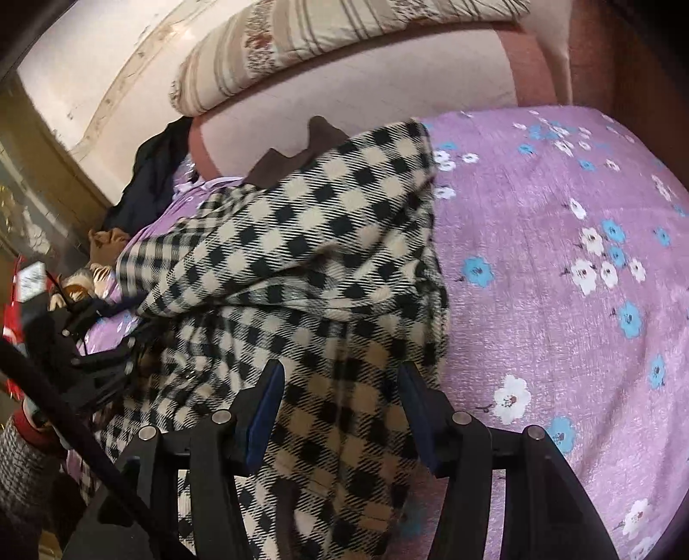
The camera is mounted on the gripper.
<question>Is the distance from the camera to the pink padded headboard at (x=366, y=99) greater than the distance to the black-and-cream checked woollen coat at (x=310, y=241)? Reply YES or NO.</question>
<answer>YES</answer>
<question>Estimate the distance from the camera to the dark garment at (x=147, y=181). A rough figure will do.</question>
<answer>Somewhere near 55cm.</answer>
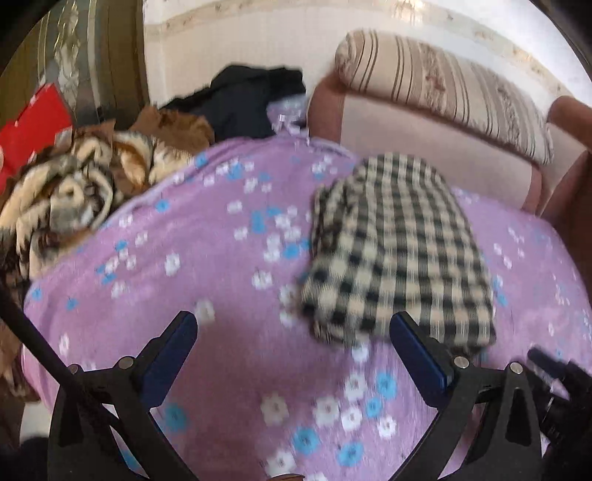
<question>Is the distance from the camera to the striped pillow at (x=444, y=89) greater than the distance to the purple flowered bedspread at (x=222, y=289)? Reply YES or NO.</question>
<answer>YES</answer>
<question>Estimate the distance from the camera to the black-and-cream checked garment at (x=400, y=252). A rough figure will do.</question>
<answer>Somewhere near 22cm.</answer>
